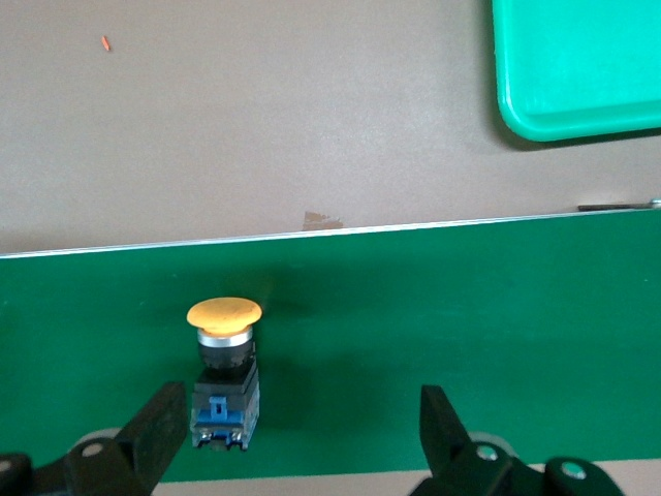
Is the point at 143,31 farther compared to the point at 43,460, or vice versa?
the point at 143,31

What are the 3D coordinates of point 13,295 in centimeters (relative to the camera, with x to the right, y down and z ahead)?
(-19.0, 2.7, 23.5)

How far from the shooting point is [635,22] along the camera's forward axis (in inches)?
10.84

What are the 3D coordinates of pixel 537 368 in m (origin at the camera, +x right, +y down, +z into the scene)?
(0.119, 0.069, 0.230)

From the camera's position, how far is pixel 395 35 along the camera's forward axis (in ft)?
0.927

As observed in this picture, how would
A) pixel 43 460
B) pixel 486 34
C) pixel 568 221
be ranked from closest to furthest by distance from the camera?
1. pixel 568 221
2. pixel 43 460
3. pixel 486 34

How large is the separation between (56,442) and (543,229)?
317 mm

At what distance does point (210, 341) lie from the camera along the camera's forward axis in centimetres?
20.3

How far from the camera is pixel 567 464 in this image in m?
0.098

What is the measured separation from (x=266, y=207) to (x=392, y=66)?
137 mm

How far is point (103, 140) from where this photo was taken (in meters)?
0.299

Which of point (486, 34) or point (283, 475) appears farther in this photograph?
point (486, 34)

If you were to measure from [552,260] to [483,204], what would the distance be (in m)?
0.081

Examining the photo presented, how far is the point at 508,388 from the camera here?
232 mm

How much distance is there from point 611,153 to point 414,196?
0.145 m

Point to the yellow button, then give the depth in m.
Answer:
(223, 367), 0.204 m

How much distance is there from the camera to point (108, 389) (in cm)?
24.0

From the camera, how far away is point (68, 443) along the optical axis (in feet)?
0.800
